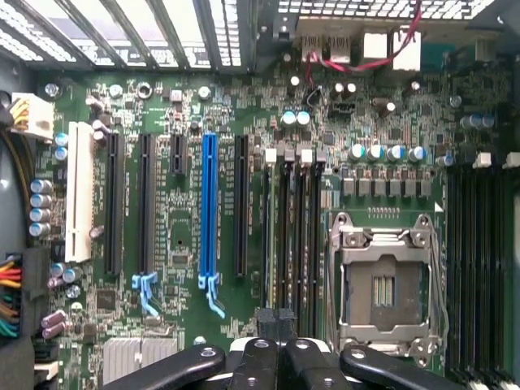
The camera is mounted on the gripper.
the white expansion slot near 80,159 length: 86 mm.
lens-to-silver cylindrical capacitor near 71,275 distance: 201 mm.
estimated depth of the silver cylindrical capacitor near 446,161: 211 mm.
